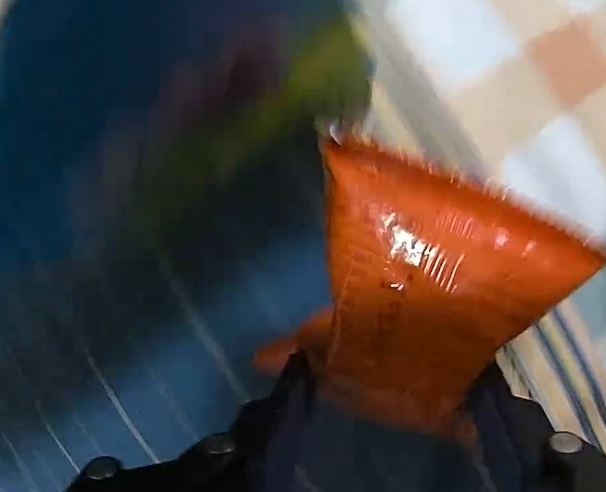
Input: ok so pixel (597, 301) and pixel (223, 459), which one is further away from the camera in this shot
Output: Pixel (597, 301).
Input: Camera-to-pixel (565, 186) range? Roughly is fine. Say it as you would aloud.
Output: Nineteen centimetres.
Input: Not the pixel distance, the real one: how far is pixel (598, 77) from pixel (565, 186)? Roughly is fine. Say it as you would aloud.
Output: Seven centimetres.
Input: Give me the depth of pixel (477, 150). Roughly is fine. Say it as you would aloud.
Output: Twenty centimetres.
